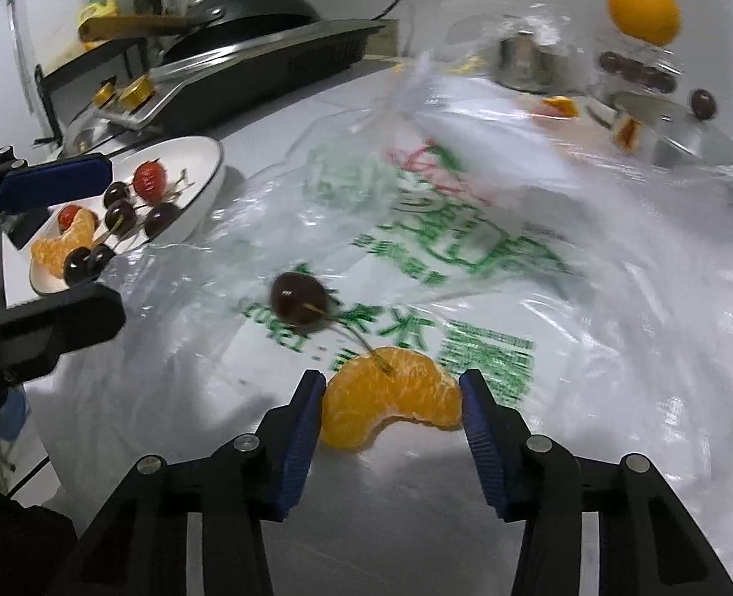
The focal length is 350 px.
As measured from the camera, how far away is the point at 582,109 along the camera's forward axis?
0.353 m

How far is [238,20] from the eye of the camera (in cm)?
36.4

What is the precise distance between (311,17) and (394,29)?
0.517 feet

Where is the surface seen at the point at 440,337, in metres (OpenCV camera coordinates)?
(0.033, 0.018, 0.154)

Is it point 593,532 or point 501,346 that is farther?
point 501,346

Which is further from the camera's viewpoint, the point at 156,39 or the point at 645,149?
the point at 156,39

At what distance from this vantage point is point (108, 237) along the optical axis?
0.214 m

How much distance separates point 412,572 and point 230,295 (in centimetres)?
15.3

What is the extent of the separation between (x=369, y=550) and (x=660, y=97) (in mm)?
410

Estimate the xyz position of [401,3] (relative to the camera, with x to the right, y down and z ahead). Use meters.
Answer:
(0.051, -0.523, 0.450)

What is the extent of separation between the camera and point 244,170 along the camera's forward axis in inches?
10.65

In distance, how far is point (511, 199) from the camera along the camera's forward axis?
142 millimetres

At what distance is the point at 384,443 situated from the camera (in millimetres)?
125

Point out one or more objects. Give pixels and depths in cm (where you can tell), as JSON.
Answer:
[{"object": "orange segment", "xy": [391, 402], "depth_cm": 11.9}, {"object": "strawberry", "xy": [149, 179], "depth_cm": 22.0}, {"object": "white plate", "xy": [206, 184], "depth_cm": 19.0}, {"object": "clear plastic bag", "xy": [509, 268]}, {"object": "stove", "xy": [262, 49], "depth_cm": 29.5}, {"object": "dark cherry", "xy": [299, 299], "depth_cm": 14.8}]

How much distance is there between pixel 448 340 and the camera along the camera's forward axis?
0.152m

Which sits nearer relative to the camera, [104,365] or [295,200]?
[104,365]

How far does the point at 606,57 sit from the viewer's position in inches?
10.47

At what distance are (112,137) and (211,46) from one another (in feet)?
0.796
